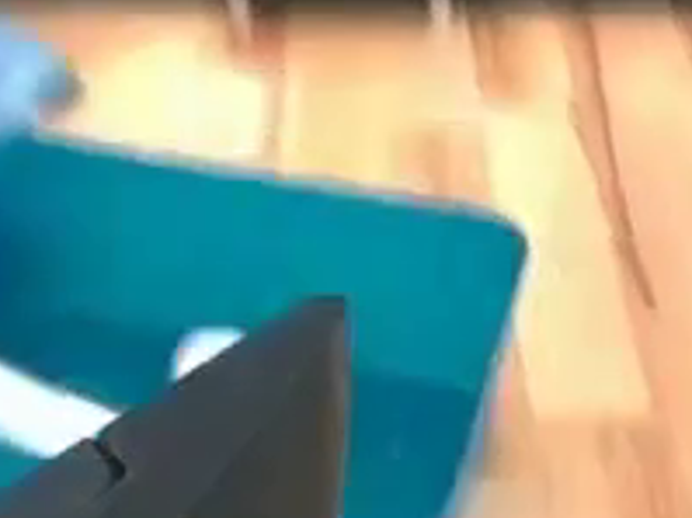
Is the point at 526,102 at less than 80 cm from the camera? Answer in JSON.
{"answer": true}
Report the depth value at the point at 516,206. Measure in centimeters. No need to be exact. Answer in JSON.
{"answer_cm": 46}
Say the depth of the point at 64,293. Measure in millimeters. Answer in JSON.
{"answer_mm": 407}
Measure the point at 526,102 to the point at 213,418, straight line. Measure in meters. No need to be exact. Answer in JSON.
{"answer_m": 0.46}
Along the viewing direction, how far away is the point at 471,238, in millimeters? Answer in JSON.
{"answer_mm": 346}
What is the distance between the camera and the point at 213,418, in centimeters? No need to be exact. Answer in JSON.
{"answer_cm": 8}
